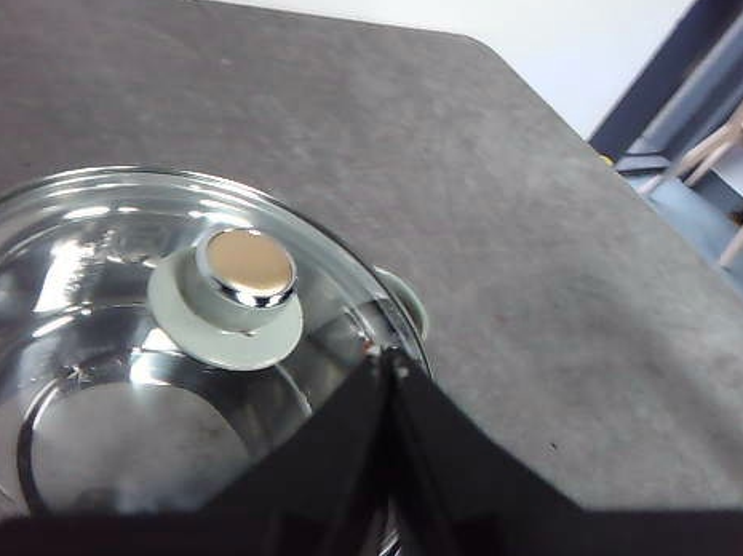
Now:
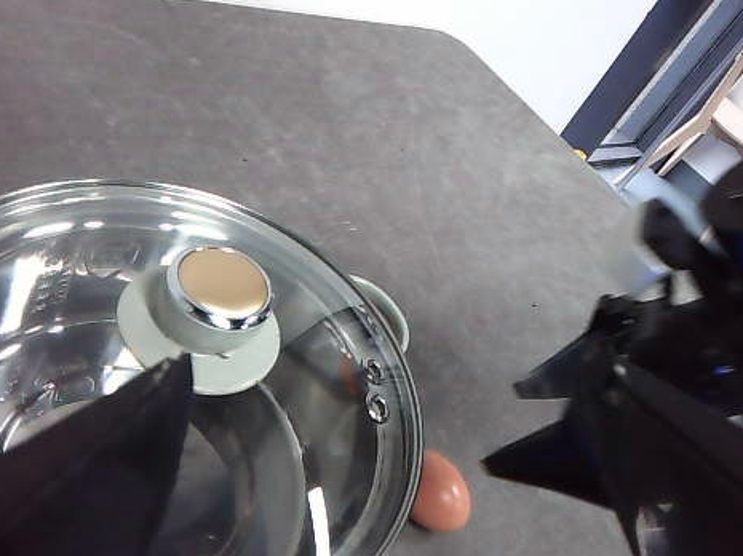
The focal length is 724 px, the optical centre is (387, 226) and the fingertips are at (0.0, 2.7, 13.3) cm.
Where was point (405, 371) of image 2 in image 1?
[424, 362]
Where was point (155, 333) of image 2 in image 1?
[184, 310]
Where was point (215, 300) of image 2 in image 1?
[241, 279]
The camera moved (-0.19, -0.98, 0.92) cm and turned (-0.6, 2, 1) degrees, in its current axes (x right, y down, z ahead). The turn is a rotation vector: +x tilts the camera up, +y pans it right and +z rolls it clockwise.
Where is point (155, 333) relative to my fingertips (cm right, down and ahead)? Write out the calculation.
Match in image 1: (184, 310)
Lens distortion: small
Without the rotation = (184, 310) rotated by (0.6, -2, -1) degrees = (158, 307)
Parallax in y = 307 - 333 = -26 px
Pixels from centre = 307 - 226 = 81 px
Depth = (focal length * move down - pixels from centre * move ahead) / parallax = (724 * (-0.98) - 81 * 0.92) / (-26) = (-709.52 - 74.52) / (-26) = -784.04 / (-26) = 30.2 cm
Right of the camera = (x - centre x) * depth / focal length = (155 - 387) * 30.2 / 724 = -9.7 cm
Down from the camera = (y - centre y) * depth / focal length = (333 - 226) * 30.2 / 724 = 4.5 cm
Offset = (right, down, depth) - fingertips = (-9.7, 4.5, 30.2) - (0.0, 2.7, 13.3) = (-9.7, 1.8, 16.9) cm
Is that point where the fingertips would close? no
